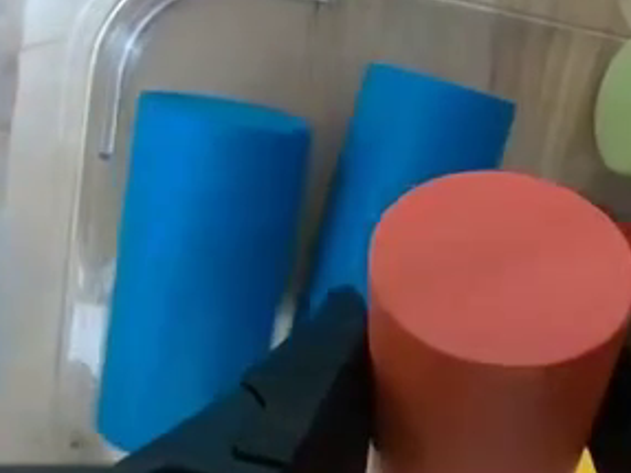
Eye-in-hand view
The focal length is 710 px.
Give me the range from the camera to the spot at (251, 124). In centimeters, please.
11.5
How far away does the spot at (363, 34) sit from the point where this was shot (centimeters)?
13.9
Assess if the spot at (223, 102) is at a larger distance from the camera than the spot at (533, 265).
yes
The spot at (440, 214) is how far from the camera (centimeters)?
8.4
In this image, is the spot at (194, 40) over 7 cm away from the camera?
yes
Work out how far the spot at (484, 293) is from the camera's viewpoint. In centimeters, please.
7.6
how far is the spot at (223, 102) from the spot at (251, 124) in real life
In centimeters, please.
2.0
